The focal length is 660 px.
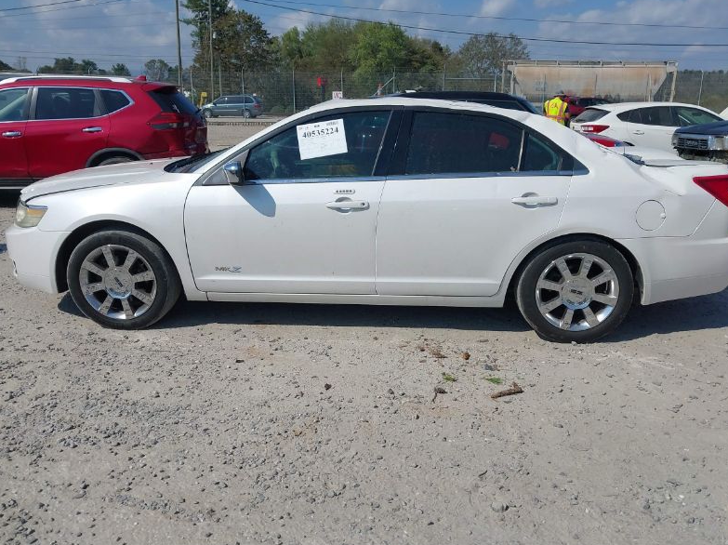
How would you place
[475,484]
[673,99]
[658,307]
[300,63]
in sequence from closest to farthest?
[475,484] < [658,307] < [673,99] < [300,63]

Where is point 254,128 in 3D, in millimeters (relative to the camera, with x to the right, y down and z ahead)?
(-4920, -6449, 29719)

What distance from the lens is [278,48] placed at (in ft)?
246

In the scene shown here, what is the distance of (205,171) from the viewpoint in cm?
457

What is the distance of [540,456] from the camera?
3.25m

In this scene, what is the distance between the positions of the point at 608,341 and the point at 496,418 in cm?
147

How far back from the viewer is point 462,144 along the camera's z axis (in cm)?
448

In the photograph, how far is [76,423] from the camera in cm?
354

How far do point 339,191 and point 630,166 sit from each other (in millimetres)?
1983

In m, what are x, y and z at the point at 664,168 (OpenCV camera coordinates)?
(2.12, -0.73, 4.63)

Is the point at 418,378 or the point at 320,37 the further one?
the point at 320,37

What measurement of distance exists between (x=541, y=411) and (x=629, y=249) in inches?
54.7

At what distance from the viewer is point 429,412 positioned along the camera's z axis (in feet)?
12.0

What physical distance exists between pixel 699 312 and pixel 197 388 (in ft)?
12.9

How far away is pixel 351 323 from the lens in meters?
5.00

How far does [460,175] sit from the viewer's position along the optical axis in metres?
4.42

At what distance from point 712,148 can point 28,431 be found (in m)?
9.27

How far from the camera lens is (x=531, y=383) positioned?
158 inches

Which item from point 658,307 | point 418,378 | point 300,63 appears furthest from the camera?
point 300,63

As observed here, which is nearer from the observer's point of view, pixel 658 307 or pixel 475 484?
pixel 475 484

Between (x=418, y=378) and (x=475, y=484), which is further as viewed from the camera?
(x=418, y=378)

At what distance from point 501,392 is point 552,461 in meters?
0.72

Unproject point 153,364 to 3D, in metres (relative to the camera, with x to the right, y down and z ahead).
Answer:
(-1.35, 0.59, 4.27)
